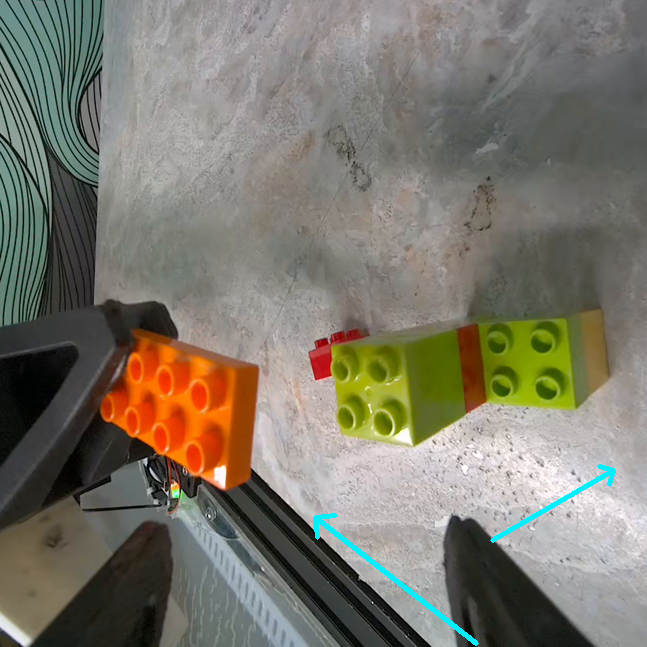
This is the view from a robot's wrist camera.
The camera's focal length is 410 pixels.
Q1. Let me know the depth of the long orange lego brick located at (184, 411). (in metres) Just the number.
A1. 0.12

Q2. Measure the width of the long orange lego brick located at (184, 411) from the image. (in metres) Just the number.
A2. 0.03

